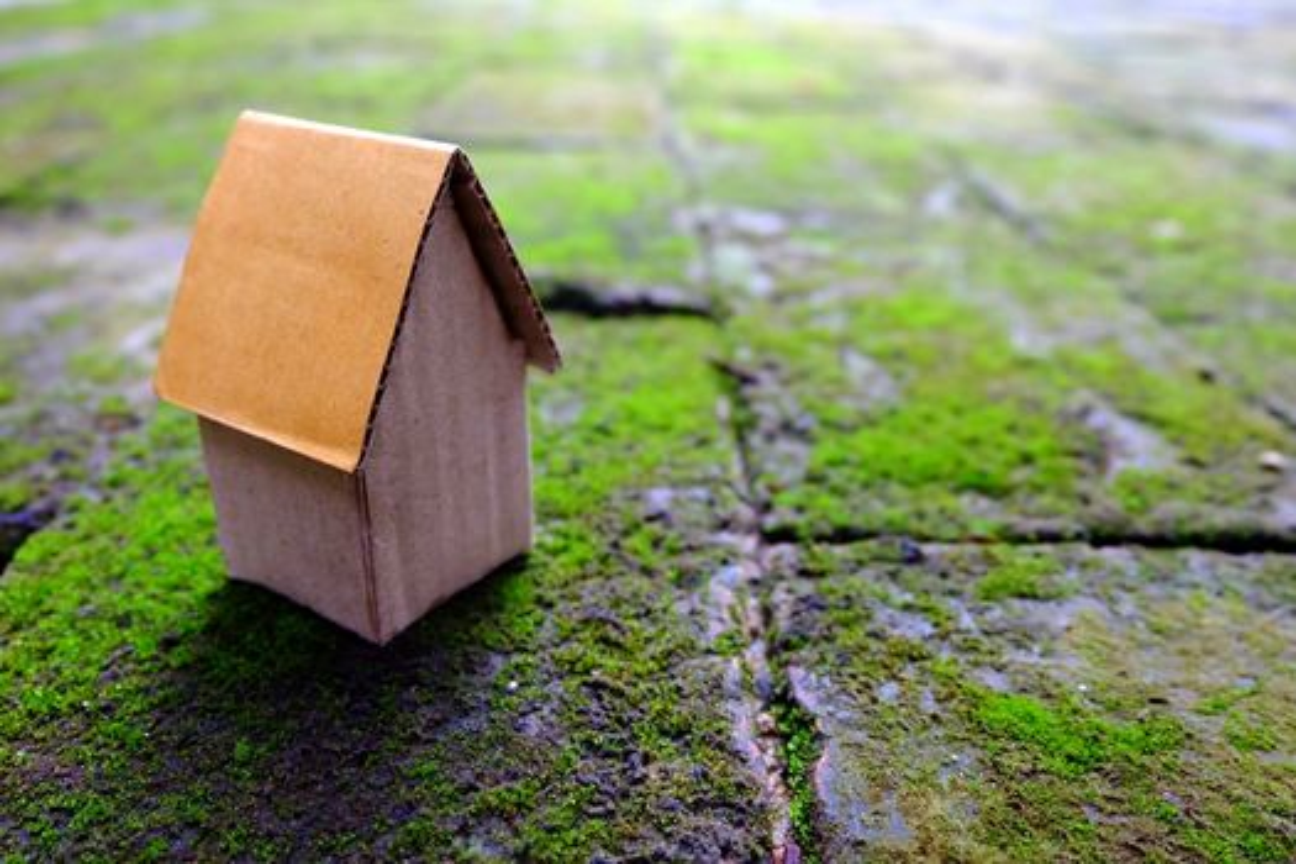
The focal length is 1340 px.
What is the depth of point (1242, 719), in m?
0.213
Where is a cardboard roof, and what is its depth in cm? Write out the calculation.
Position in the image: (322, 280)
Endpoints: (188, 408), (455, 146)
Size in pixels = √((455 − 188)² + (408 − 146)²) = 374 px
Real size ≈ 5.8 cm
Distance from the camera = focal length × real size / size in pixels = 1340 × 5.8 / 374 = 20.8 cm
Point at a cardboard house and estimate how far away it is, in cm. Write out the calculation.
Position in the image: (356, 369)
Endpoints: (317, 127), (396, 630)
Size in pixels = √((396 − 317)² + (630 − 127)²) = 509 px
Real size ≈ 8.1 cm
Distance from the camera = focal length × real size / size in pixels = 1340 × 8.1 / 509 = 21.3 cm
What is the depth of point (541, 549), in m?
0.247
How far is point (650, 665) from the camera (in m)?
0.219
